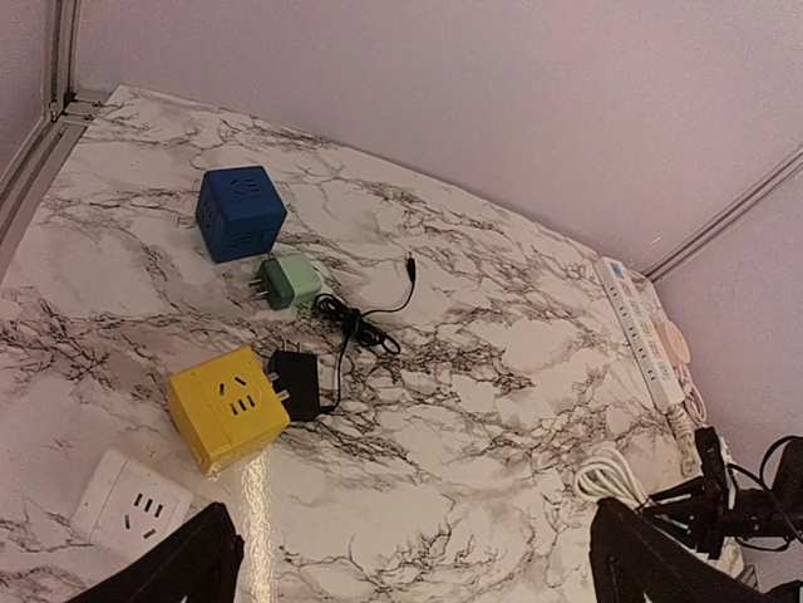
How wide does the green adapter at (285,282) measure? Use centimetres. 5.4
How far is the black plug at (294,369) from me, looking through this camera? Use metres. 0.311
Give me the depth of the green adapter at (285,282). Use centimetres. 34.7
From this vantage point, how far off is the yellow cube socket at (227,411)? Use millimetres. 235
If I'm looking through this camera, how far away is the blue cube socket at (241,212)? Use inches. 12.5
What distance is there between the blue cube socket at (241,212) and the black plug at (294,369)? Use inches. 5.2
